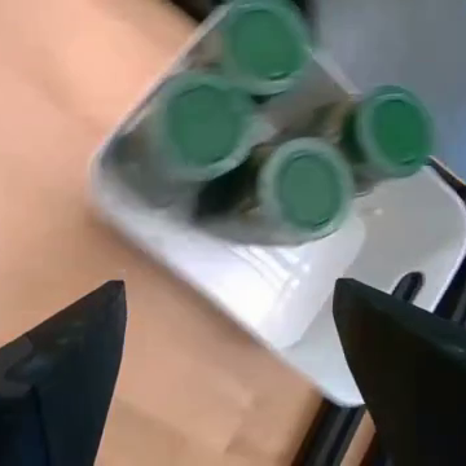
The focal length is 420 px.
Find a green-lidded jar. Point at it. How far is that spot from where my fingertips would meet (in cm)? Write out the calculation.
Where the fingertips would meet: at (226, 303), depth ~ 10.9 cm
Green-lidded jar: at (378, 127), depth ~ 19.5 cm
Forward = object depth - fingertip depth = 19.5 - 10.9 = 8.6 cm
Right of the fingertips ~ 7.9 cm
Down from the fingertips ~ -6.7 cm
Total distance = sqrt(forward**2 + right**2 + down**2) = sqrt(8.6**2 + 7.9**2 + (-6.7)**2) = 13.5 cm
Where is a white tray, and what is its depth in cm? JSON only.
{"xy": [401, 237], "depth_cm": 28.4}
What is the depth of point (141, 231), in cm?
27.6
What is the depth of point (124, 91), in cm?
27.6
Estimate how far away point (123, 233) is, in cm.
27.3
